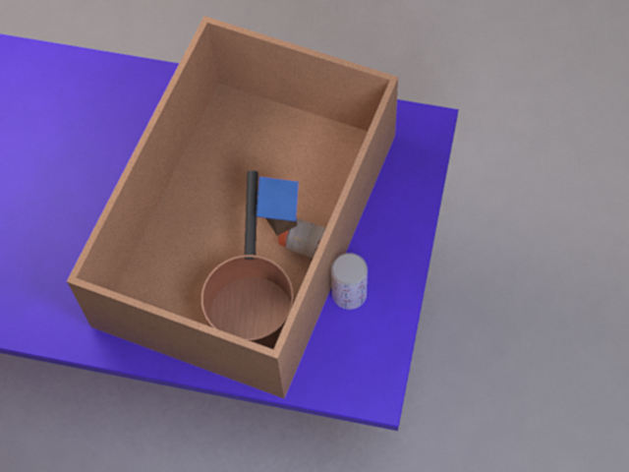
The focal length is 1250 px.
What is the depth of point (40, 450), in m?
2.931
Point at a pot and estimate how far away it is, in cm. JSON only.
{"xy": [249, 287], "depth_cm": 240.0}
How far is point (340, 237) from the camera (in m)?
2.316
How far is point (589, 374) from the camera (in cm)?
297.1
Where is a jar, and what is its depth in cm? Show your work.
Pixel: (303, 238)
Endpoints: (295, 250), (306, 221)
Apparent span = sqrt((306 - 295)^2 + (250 - 221)^2) = 31 px
Physical span ≈ 6.0 cm
Distance = focal length * physical span / apparent span = 1250 * 6.0 / 31 = 241.9 cm
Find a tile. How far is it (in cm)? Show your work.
Pixel: (277, 199)
Endpoints: (257, 197), (296, 200)
Apparent span = sqrt((296 - 257)^2 + (200 - 197)^2) = 39 px
Physical span ≈ 7.6 cm
Distance = focal length * physical span / apparent span = 1250 * 7.6 / 39 = 243.6 cm
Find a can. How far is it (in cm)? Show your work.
Pixel: (349, 280)
Endpoints: (331, 281), (366, 281)
Apparent span = 366 - 331 = 35 px
Physical span ≈ 6.3 cm
Distance = focal length * physical span / apparent span = 1250 * 6.3 / 35 = 225.0 cm
